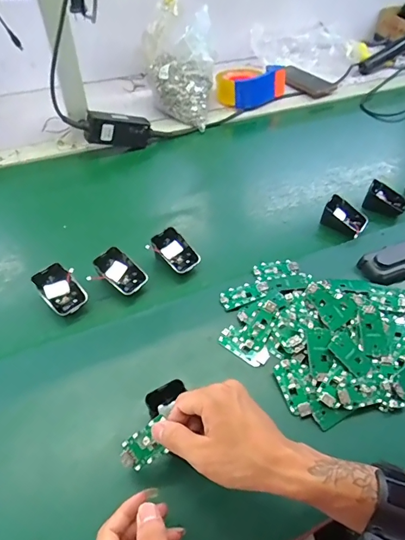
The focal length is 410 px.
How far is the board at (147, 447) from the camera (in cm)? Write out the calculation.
Opposite edges: (163, 416), (124, 465)
True size ≈ 5.9 cm
Apparent size = √((163 − 124)² + (465 − 416)²) = 63 px
Depth = focal length × true size ÷ apparent size = 410 × 5.9 ÷ 63 = 38.4 cm
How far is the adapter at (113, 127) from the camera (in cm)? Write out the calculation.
Opposite edges: (88, 126), (151, 135)
True size ≈ 11.7 cm
Apparent size = √((151 − 88)² + (135 − 126)²) = 64 px
Depth = focal length × true size ÷ apparent size = 410 × 11.7 ÷ 64 = 75.0 cm
